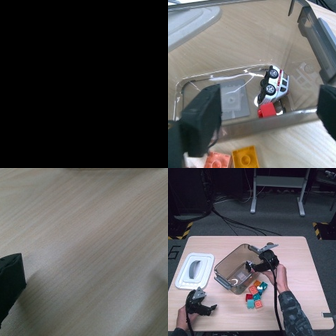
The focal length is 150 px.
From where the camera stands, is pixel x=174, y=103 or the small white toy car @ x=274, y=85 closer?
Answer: The small white toy car @ x=274, y=85
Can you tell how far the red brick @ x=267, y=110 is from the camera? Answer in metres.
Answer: 0.217 metres
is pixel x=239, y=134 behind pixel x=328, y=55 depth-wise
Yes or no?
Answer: No
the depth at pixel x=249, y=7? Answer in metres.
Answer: 0.196 metres
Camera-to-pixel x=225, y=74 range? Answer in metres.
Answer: 0.286 metres
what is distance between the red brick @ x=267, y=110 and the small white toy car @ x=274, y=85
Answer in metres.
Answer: 0.039 metres
